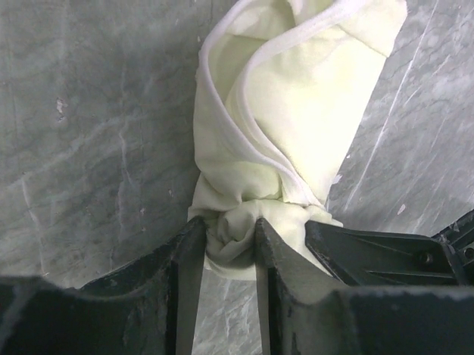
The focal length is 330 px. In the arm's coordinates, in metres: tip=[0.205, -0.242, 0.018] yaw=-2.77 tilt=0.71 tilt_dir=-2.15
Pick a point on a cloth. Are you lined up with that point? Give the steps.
Cloth: pixel (294, 53)
Spot straight below the gripper: (228, 222)
Error right in the image ~ 0.028 m
Error up in the image ~ 0.071 m
Image right, in the arm's axes = (cos(yaw), sin(yaw)) = (cos(-2.77), sin(-2.77)) = (-0.932, -0.363)
Image up, in the arm's axes = (-sin(yaw), cos(yaw)) = (0.363, -0.932)
Move = error right * image right + error up * image up = 0.028 * (-0.932, -0.363) + 0.071 * (0.363, -0.932) = (0.000, -0.076) m
New position = tip + move = (0.205, -0.242) + (0.000, -0.076) = (0.205, -0.318) m
Length of the move = sqrt(0.000**2 + (-0.076)**2) = 0.076 m
Lined up (within 0.02 m)? 0.076 >= 0.02, so no
